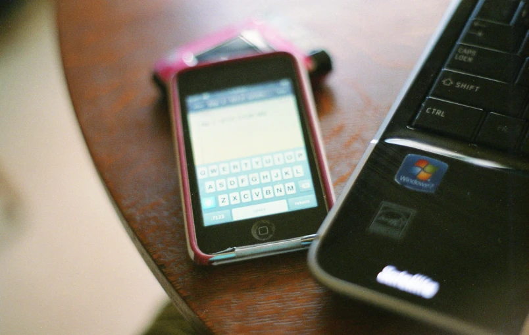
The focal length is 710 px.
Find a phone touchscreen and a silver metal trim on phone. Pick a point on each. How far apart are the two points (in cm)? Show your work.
Phone touchscreen: pixel (249, 152), depth ≈ 31.3 cm
Silver metal trim on phone: pixel (260, 250), depth ≈ 28.9 cm
Difference in the image plane ≈ 4.1 cm
Depth difference = 31.3 − 28.9 = 2.4 cm
Distance = √(difference in the image plane² + depth difference²) = √(4.1² + 2.4²) = 4.8 cm
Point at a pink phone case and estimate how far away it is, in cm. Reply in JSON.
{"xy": [183, 158], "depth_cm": 31.1}
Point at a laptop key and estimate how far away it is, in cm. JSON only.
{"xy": [485, 62], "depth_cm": 30.5}
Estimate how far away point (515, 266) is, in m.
0.26
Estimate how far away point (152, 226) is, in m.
0.31
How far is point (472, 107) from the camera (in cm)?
29.6
